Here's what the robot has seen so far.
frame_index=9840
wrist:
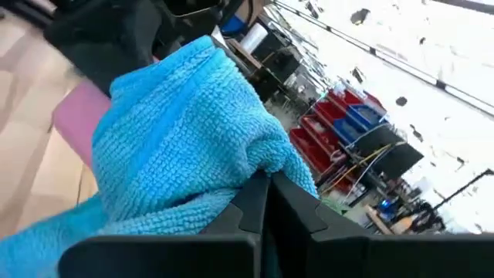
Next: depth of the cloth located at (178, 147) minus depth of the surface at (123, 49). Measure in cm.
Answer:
-4.4
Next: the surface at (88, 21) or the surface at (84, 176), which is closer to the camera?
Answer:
surface at (88, 21)
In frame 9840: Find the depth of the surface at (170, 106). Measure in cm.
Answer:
10.1
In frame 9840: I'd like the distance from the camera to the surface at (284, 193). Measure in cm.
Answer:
8.1
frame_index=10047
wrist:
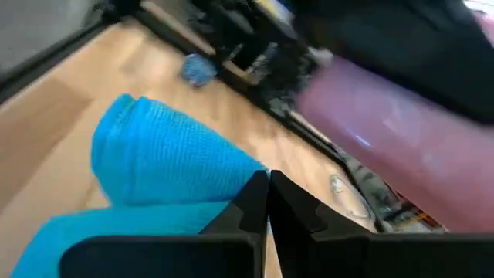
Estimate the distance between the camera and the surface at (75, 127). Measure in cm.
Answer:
25.8
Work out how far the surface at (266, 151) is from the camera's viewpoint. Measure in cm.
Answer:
52.6
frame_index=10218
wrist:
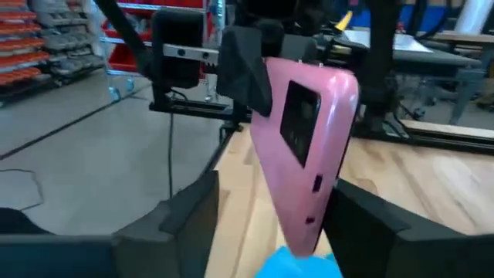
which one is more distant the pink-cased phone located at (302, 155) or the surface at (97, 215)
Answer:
surface at (97, 215)
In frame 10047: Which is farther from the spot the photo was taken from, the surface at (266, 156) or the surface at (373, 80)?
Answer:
surface at (266, 156)
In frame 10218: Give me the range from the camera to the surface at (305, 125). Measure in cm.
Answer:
9.0
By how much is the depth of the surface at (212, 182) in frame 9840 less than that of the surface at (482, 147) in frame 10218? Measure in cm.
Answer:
54.9
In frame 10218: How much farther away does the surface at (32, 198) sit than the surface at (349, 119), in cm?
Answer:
157.5
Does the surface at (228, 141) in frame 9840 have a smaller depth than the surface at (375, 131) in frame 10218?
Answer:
yes
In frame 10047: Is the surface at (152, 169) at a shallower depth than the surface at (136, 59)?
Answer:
yes
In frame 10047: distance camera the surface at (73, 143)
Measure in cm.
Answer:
24.3
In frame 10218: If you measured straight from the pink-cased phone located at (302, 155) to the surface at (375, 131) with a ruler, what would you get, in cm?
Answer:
67.2
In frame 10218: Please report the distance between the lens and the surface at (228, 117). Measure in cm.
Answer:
73.7
